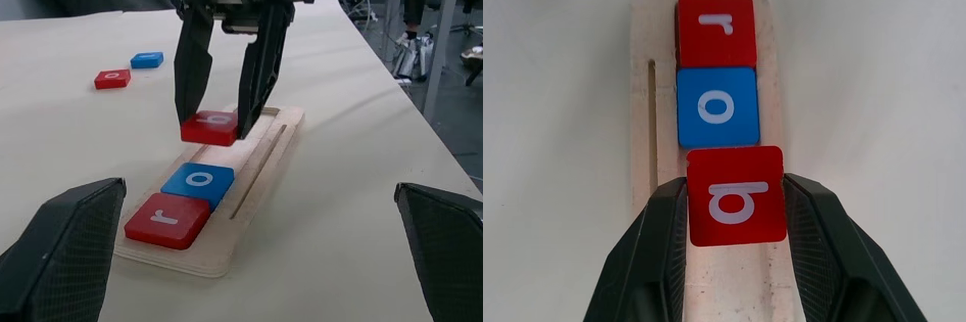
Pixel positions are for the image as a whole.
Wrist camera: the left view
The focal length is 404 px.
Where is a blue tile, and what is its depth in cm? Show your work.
Location: (147, 58)
Endpoints: (130, 60), (164, 60)
Size in pixels = 164 - 130 = 34 px
Physical size ≈ 3.8 cm
Distance = focal length × physical size / size in pixels = 404 × 3.8 / 34 = 45.2 cm
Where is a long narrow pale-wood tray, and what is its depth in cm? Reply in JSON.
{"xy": [253, 178], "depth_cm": 24.0}
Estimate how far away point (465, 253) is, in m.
0.074
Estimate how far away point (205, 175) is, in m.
0.237
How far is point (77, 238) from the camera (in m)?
0.072
